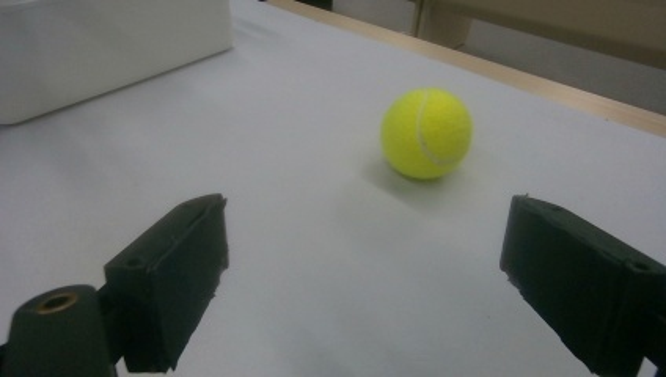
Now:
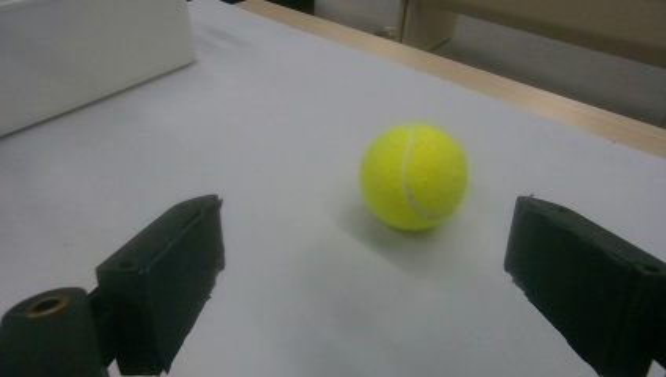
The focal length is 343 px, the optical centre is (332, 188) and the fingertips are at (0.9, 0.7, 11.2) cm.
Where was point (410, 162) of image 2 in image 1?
[423, 115]
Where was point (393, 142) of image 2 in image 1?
[410, 101]
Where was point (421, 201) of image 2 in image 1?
[432, 148]
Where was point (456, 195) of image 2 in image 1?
[462, 145]
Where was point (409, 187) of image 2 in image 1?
[422, 136]
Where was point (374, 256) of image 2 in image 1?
[391, 199]
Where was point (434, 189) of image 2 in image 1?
[443, 137]
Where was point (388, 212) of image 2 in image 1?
[404, 161]
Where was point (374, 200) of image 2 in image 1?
[392, 150]
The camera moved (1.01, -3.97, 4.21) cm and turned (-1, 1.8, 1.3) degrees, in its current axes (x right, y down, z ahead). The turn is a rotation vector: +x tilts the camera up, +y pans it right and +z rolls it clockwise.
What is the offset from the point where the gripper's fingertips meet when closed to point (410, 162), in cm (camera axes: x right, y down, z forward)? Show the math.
In image 1: (423, 115)
Lens distortion: small
Without the rotation = (423, 115) rotated by (1, -1.8, -1.3) degrees = (410, 107)
Shift in y = 107 − 162 = -55 px
Pixels from centre = 107 − 188 = -81 px
Depth = (focal length × move down − pixels from centre × move ahead) / shift = (343 × (-3.97) − (-81) × 4.21) / (-55) = (-1361.71 − (-341.01)) / (-55) = -1020.7 / (-55) = 18.6 cm
Right of the camera = (x − centre x) × depth / focal length = (410 − 332) × 18.6 / 343 = 4.2 cm
Down from the camera = (y − centre y) × depth / focal length = (162 − 188) × 18.6 / 343 = -1.4 cm
From the fingertips = (right, down, depth) − fingertips = (4.2, -1.4, 18.6) − (0.9, 0.7, 11.2) = (3.3, -2.1, 7.4) cm
If I closed now, would that point be between the fingertips? no
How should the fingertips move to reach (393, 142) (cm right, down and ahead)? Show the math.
In image 1: (410, 101)
Lens distortion: small
Without the rotation = (410, 101) rotated by (1, -1.8, -1.3) degrees = (397, 94)
Shift in y = 94 − 142 = -48 px
Pixels from centre = 94 − 188 = -94 px
Depth = (focal length × move down − pixels from centre × move ahead) / shift = (343 × (-3.97) − (-94) × 4.21) / (-48) = (-1361.71 − (-395.74)) / (-48) = -965.97 / (-48) = 20.1 cm
Right of the camera = (x − centre x) × depth / focal length = (393 − 332) × 20.1 / 343 = 3.6 cm
Down from the camera = (y − centre y) × depth / focal length = (142 − 188) × 20.1 / 343 = -2.7 cm
From the fingertips = (right, down, depth) − fingertips = (3.6, -2.7, 20.1) − (0.9, 0.7, 11.2) = (2.7, -3.4, 8.9) cm
If I closed now, would that point be between the fingertips? no
